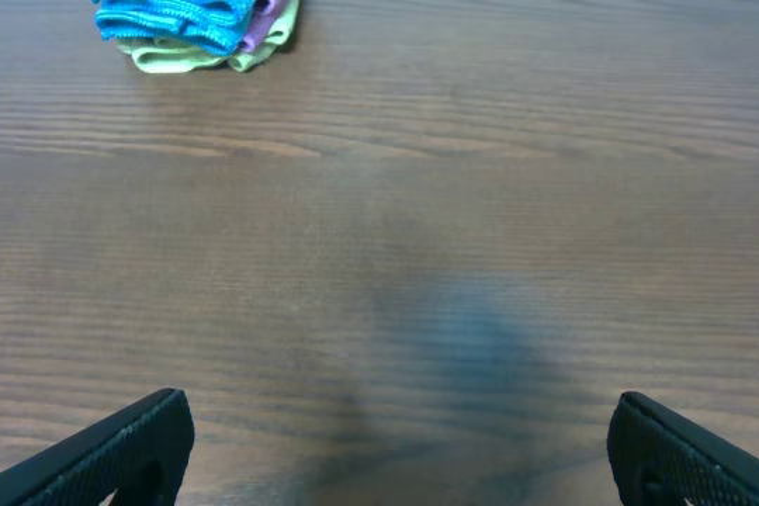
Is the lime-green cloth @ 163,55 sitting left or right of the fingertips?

Left

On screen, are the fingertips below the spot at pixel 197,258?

Yes

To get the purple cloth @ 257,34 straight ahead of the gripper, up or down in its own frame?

Up

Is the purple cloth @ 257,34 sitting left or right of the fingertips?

Left

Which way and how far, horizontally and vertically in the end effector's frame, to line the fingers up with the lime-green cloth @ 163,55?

0.18 m left; 0.06 m up

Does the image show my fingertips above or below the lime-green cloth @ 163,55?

Below

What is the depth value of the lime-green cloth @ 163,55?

0.34 m

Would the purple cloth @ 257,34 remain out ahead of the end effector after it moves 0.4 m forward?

No

